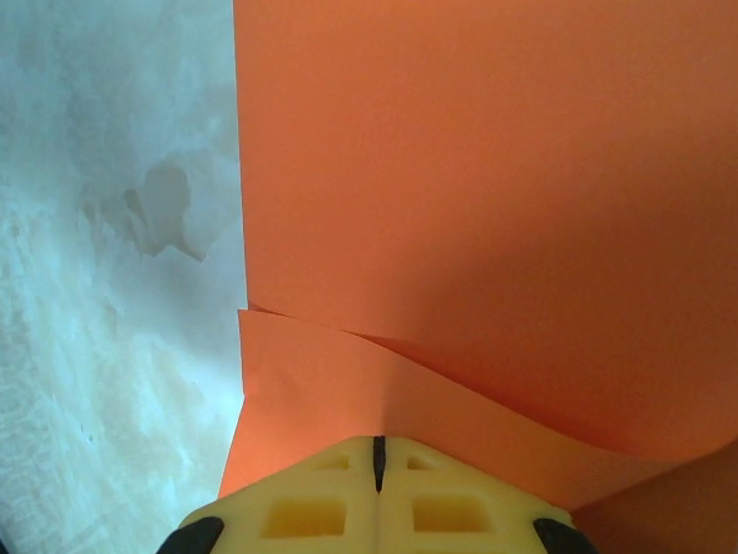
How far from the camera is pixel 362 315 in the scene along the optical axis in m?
0.094

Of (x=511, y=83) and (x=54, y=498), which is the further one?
(x=54, y=498)

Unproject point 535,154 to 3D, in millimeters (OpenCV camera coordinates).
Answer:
(23, -17, 68)

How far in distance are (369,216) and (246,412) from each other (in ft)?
0.218

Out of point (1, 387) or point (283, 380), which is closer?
point (283, 380)

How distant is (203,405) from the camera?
0.466 ft

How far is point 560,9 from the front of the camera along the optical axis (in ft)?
0.205

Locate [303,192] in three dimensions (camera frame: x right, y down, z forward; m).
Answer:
(-0.013, -0.017, 0.100)

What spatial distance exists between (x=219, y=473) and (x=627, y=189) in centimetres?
13.0

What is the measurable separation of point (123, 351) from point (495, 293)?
0.147m

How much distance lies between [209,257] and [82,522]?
19.7 cm

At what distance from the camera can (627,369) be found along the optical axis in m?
0.065

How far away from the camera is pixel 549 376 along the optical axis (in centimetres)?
7.3

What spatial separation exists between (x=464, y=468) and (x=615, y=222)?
0.043 meters

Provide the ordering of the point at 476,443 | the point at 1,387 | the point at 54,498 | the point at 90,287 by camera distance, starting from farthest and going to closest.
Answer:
the point at 1,387
the point at 54,498
the point at 90,287
the point at 476,443

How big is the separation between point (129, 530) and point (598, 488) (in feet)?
0.645

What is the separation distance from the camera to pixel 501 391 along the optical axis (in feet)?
0.256

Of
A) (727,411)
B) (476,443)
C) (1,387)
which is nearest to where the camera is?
(727,411)

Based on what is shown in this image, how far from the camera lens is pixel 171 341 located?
15.0cm

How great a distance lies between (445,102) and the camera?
0.076 m

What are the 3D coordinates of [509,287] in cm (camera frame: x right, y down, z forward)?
(2.1, 0.2, 7.4)

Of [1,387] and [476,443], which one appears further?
[1,387]

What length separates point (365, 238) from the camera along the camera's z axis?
0.091m
